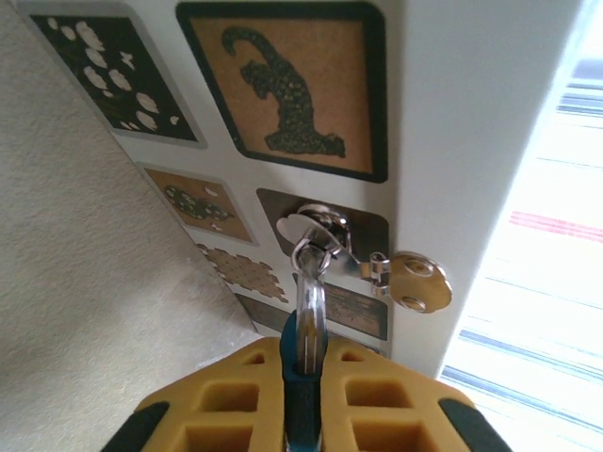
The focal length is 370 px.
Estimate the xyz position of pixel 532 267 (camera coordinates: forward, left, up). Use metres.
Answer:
(0.632, -0.409, -0.077)

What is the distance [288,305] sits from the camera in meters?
0.13

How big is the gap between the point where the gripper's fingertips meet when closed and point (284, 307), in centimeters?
4.1

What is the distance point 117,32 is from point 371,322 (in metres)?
0.08

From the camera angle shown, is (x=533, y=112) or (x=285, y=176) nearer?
(x=533, y=112)

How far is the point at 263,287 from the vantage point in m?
0.13

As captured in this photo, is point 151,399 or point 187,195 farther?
point 187,195

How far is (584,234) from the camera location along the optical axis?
619mm

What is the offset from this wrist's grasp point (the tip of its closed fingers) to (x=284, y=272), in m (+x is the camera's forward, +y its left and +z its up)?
(0.011, 0.005, 0.020)

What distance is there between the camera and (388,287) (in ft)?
0.25

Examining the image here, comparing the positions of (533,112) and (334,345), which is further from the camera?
(334,345)

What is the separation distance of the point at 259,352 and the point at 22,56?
0.245ft

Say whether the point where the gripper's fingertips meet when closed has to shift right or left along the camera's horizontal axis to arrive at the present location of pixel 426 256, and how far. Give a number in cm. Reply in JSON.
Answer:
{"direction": "right", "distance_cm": 2.2}

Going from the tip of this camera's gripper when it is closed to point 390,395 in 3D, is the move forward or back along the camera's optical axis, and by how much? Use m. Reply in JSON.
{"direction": "back", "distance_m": 0.022}

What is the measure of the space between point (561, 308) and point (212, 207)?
0.70 meters

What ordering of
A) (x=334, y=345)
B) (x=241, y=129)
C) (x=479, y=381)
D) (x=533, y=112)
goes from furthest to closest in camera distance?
(x=479, y=381) > (x=334, y=345) > (x=241, y=129) > (x=533, y=112)

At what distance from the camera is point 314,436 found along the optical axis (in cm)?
7.3

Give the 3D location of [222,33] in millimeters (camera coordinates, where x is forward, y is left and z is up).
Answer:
(48, 10, 25)

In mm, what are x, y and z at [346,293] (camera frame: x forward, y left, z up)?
(90, -12, -17)

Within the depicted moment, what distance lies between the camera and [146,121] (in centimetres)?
7.3

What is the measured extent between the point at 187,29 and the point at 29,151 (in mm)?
44

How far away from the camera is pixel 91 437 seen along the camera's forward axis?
0.337ft

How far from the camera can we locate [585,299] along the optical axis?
0.60 meters

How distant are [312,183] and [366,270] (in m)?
0.02

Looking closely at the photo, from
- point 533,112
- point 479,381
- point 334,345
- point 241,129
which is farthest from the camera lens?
point 479,381

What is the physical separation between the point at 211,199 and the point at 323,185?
0.115ft

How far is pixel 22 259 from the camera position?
74 millimetres
